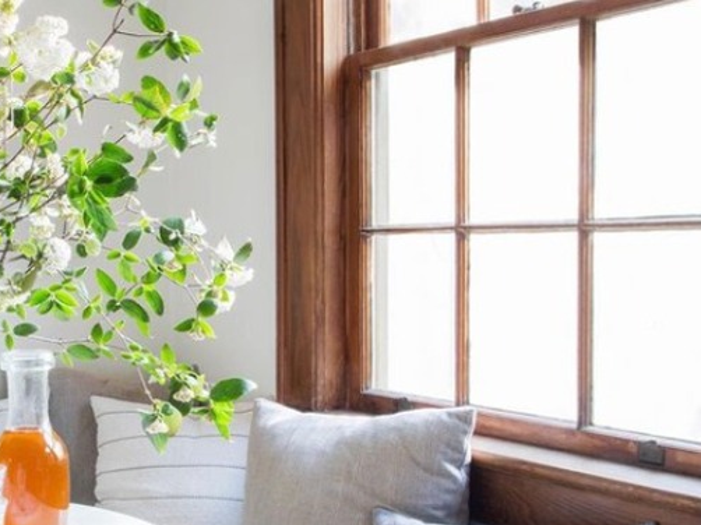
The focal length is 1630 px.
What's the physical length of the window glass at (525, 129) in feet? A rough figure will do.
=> 1 foot.
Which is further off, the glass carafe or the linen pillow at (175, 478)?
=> The linen pillow.
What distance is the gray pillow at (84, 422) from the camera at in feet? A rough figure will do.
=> 10 feet.
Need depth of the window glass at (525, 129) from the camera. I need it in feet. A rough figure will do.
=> 9 feet.
